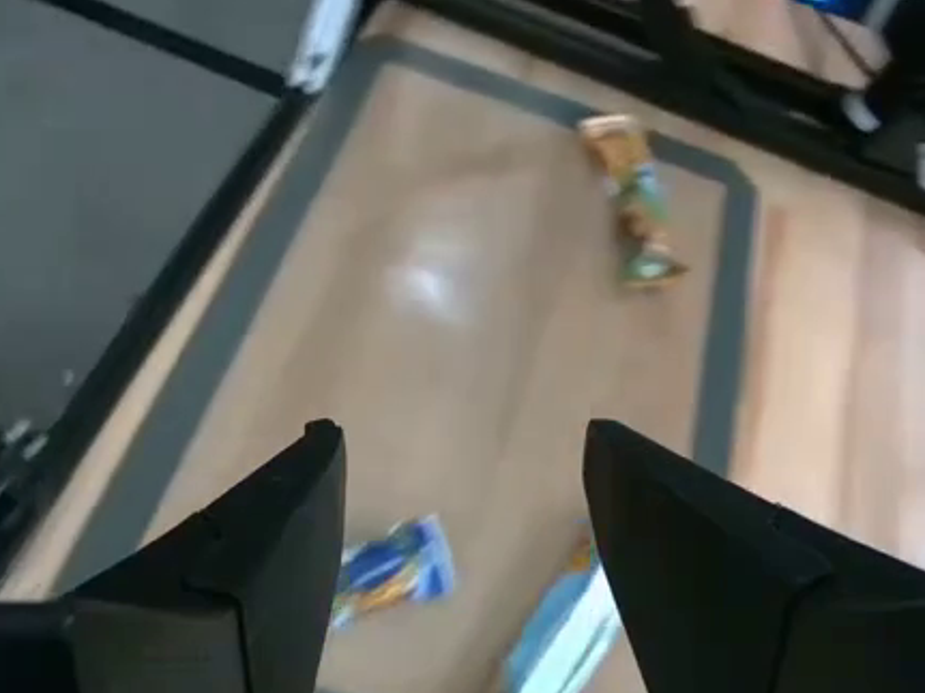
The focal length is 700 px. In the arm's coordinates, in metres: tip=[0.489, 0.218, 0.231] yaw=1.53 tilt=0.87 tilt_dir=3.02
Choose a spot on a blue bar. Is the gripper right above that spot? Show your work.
Blue bar: at (385, 565)
Spot straight below the gripper: (388, 634)
Error right in the picture ≈ -0.004 m
Error up in the picture ≈ 0.026 m
Picture right, in the arm's axes = (cos(yaw), sin(yaw)) = (cos(1.53), sin(1.53)) = (0.041, 0.999)
Picture up, in the arm's axes = (-sin(yaw), cos(yaw)) = (-0.999, 0.041)
Move = error right × picture right + error up × picture up = -0.004 × (0.041, 0.999) + 0.026 × (-0.999, 0.041) = (-0.026, -0.003) m
New position = tip + move = (0.489, 0.218) + (-0.026, -0.003) = (0.463, 0.215) m
Distance to move = √((-0.026)² + (-0.003)²) = 0.026 m
Lined up (within 0.02 m)? 0.026 ≥ 0.02, so no
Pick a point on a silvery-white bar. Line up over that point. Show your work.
Silvery-white bar: at (559, 623)
Spot straight below the gripper: (388, 634)
Error right in the picture ≈ 0.074 m
Error up in the picture ≈ 0.004 m
Picture right, in the arm's axes = (cos(yaw), sin(yaw)) = (cos(1.53), sin(1.53)) = (0.041, 0.999)
Picture up, in the arm's axes = (-sin(yaw), cos(yaw)) = (-0.999, 0.041)
Move = error right × picture right + error up × picture up = 0.074 × (0.041, 0.999) + 0.004 × (-0.999, 0.041) = (-0.001, 0.074) m
New position = tip + move = (0.489, 0.218) + (-0.001, 0.074) = (0.488, 0.292) m
Distance to move = √((-0.001)² + 0.074²) = 0.074 m
Lined up already (within 0.02 m)? 0.074 ≥ 0.02, so no
